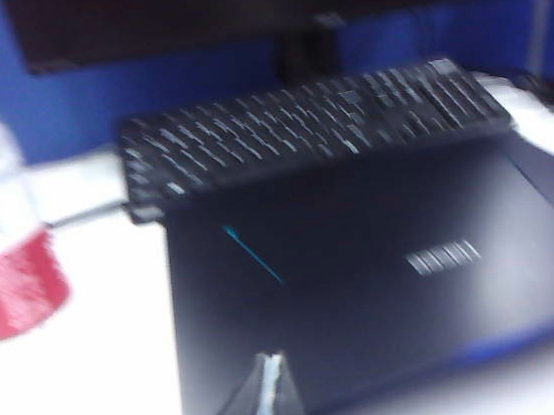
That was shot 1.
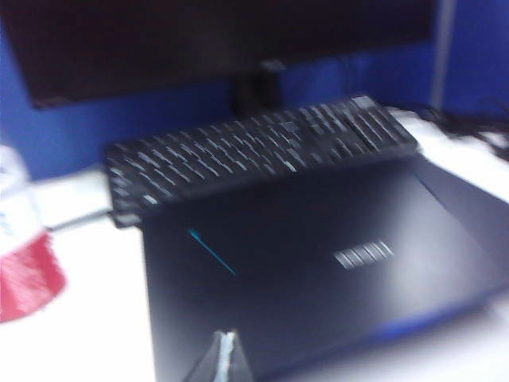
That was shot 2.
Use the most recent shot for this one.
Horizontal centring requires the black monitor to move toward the right.
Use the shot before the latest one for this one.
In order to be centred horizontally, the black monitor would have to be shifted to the right.
